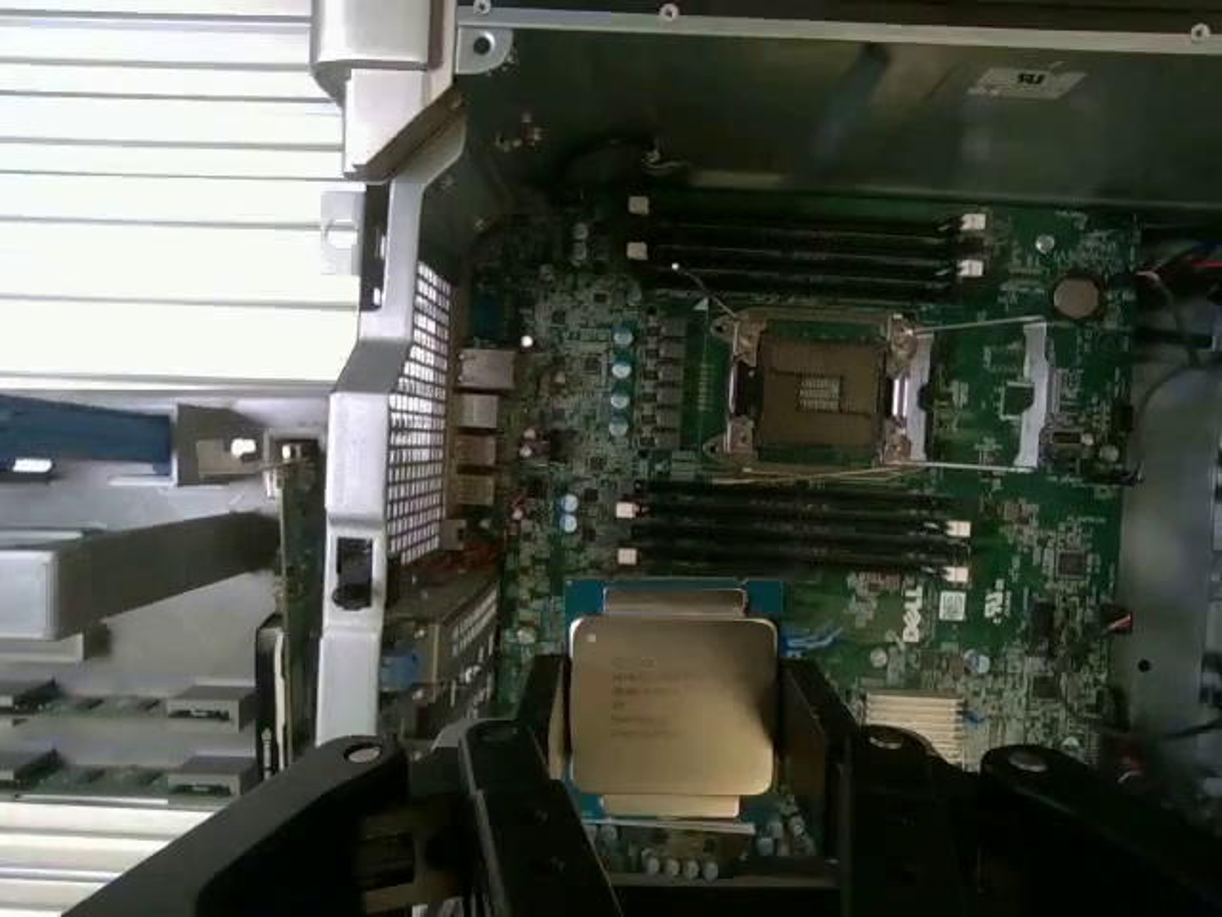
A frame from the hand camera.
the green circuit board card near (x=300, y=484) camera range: 31.4 centimetres
